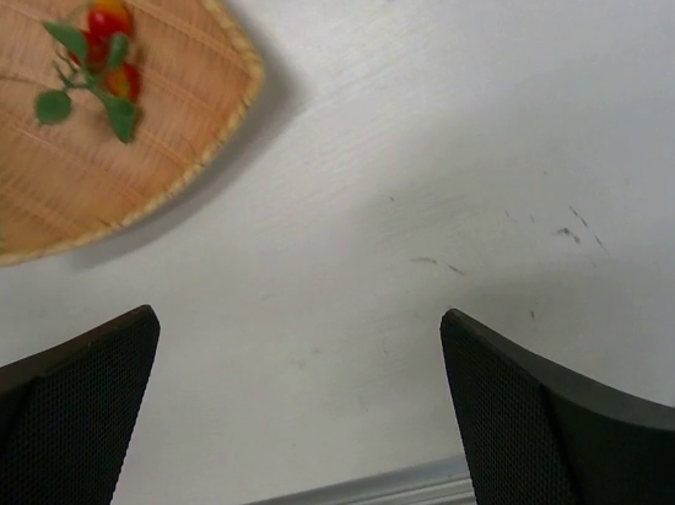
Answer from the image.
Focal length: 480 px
<question>whats closer to the camera the bowl at pixel (59,170) or point (546,158)</question>
<answer>The closer one is point (546,158).</answer>
<question>Estimate depth: point (495,347). Roughly is fine.</question>
<answer>About 0.11m from the camera.</answer>
<question>I'm trying to tell which is farther from the camera, the metal rail at pixel (330,501) or point (539,151).</question>
<answer>I'd go with the metal rail at pixel (330,501).</answer>
<question>Depth to point (660,376), please. Roughly is fine.</question>
<answer>Point (660,376) sits about 0.30m away.</answer>
<question>From where this photo was taken, how far away is point (492,287)? Roughly is fine.</question>
<answer>0.31m, roughly.</answer>
